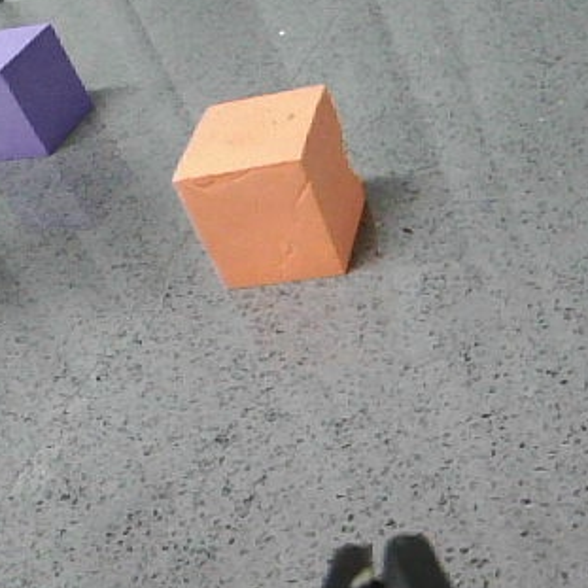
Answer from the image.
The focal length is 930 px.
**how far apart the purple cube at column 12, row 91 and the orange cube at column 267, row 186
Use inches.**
Approximately 10.3 in

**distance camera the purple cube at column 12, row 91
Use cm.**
Approximately 56.4 cm

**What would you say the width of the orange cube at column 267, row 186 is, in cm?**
Approximately 8.0 cm

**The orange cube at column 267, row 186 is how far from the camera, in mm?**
Approximately 389 mm

